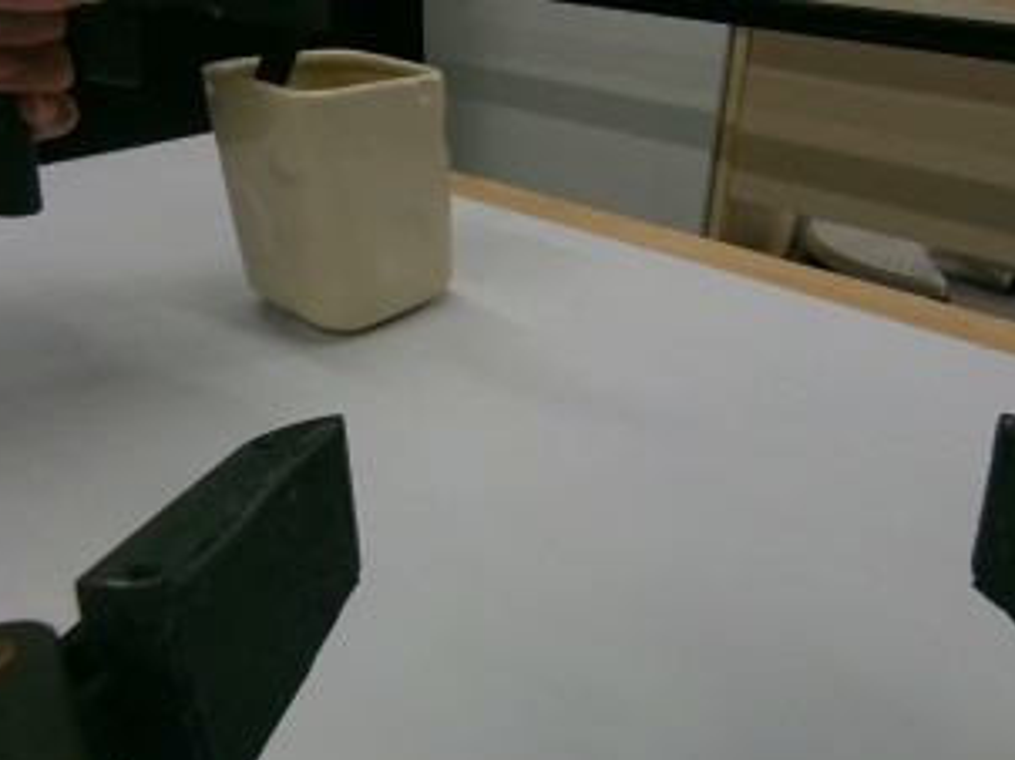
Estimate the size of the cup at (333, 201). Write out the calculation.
Actual size ≈ 13.7 cm
Edges: (321, 50), (344, 332)
Size in pixels = √((344 - 321)² + (332 - 50)²) = 283 px
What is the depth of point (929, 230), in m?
1.374
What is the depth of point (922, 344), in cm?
36.8
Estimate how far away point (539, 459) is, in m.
0.270
